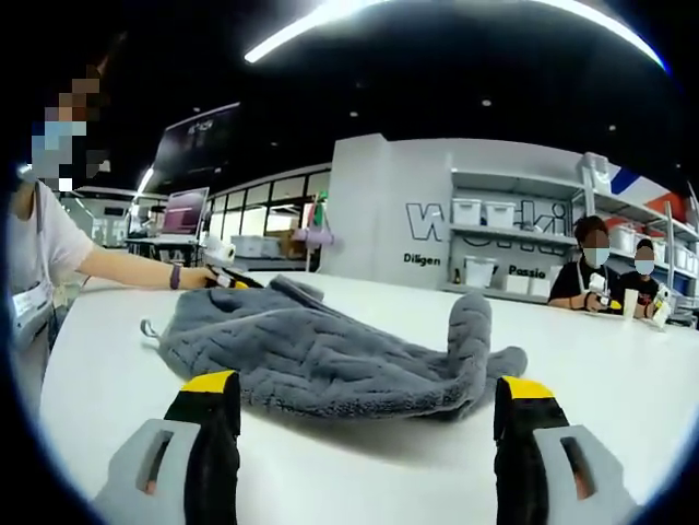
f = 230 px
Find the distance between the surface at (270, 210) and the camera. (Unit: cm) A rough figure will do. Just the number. 471
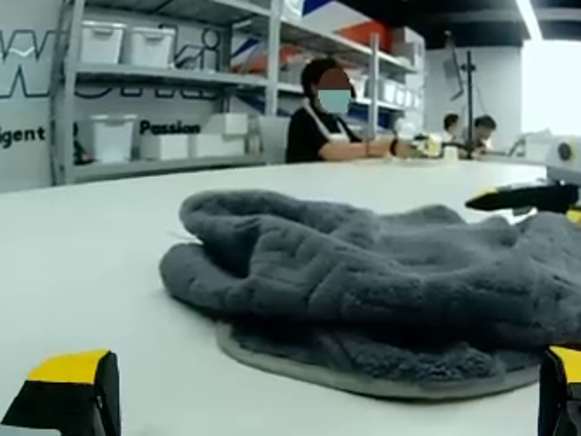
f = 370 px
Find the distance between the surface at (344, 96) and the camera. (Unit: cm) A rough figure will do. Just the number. 169
